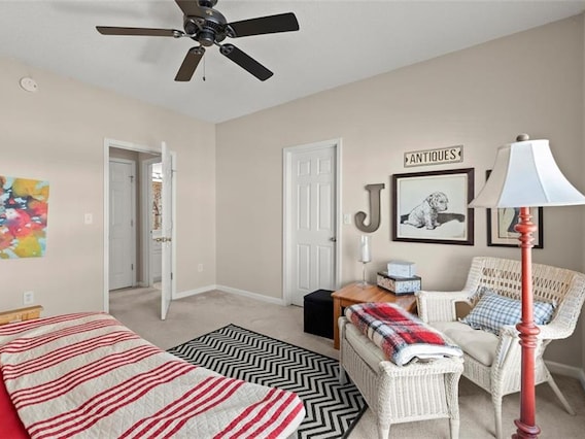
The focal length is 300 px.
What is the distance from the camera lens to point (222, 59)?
9.33 feet

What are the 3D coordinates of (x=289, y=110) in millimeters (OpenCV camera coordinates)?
(-40, -1428, 3953)

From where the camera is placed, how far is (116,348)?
4.31 ft

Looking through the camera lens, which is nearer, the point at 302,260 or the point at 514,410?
the point at 514,410

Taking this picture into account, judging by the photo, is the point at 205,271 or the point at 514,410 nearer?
the point at 514,410

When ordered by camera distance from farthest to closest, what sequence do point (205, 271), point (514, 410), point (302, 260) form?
point (205, 271), point (302, 260), point (514, 410)

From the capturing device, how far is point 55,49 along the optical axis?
263cm

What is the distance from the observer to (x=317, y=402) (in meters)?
1.95

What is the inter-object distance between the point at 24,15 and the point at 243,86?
1920 mm

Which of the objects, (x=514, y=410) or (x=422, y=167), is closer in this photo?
(x=514, y=410)

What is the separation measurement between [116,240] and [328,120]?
12.9 feet

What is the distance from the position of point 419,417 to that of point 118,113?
4.15m

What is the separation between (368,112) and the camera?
333cm

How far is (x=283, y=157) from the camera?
4.02m

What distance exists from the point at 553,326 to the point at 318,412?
1.45 m

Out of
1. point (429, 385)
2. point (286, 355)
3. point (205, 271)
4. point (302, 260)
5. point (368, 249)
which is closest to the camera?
point (429, 385)

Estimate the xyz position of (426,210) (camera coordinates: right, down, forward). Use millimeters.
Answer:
(1284, -84, 2944)

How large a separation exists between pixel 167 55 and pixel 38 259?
2.42 m

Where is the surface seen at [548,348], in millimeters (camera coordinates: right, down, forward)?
(1994, 1010, 2437)

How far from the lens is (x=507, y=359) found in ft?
5.48

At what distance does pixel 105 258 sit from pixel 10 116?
168 centimetres

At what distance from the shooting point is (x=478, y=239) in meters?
2.71

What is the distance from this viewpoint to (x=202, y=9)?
5.61 feet
